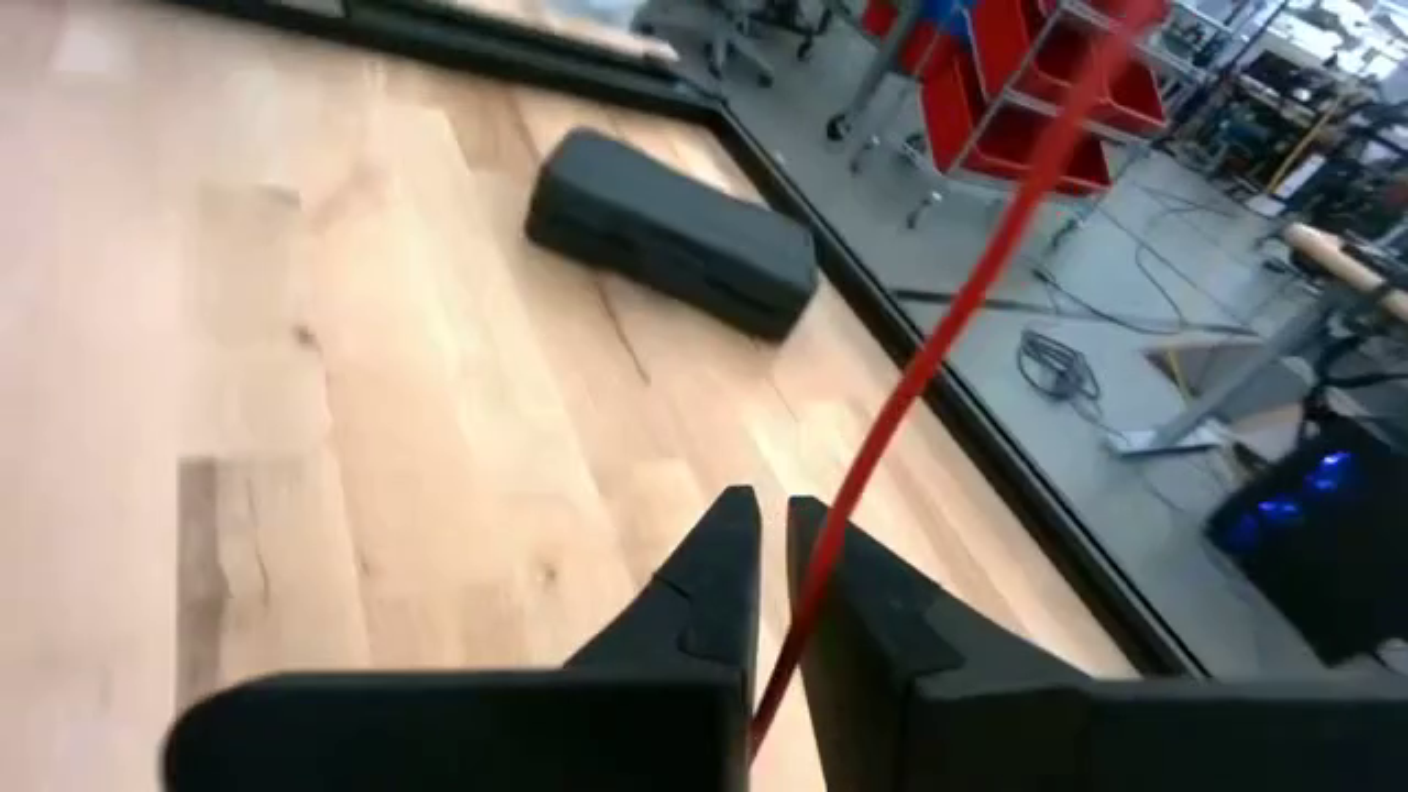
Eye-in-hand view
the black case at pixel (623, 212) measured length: 15.3 centimeters.
